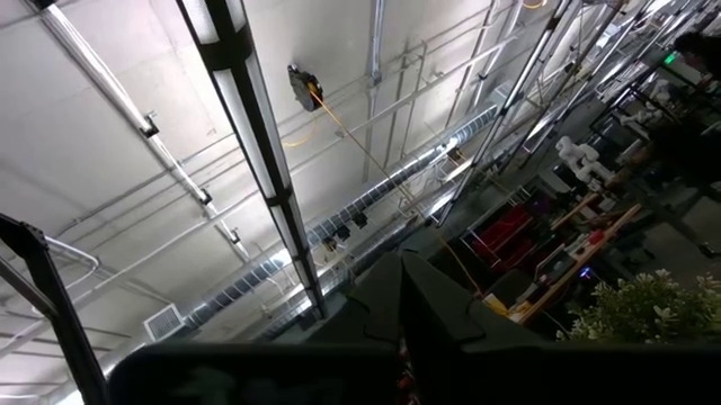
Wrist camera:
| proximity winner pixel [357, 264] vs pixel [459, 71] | pixel [459, 71] |
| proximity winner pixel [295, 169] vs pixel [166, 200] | pixel [166, 200] |
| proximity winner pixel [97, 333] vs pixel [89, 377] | pixel [89, 377] |
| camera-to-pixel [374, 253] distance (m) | 5.29 |
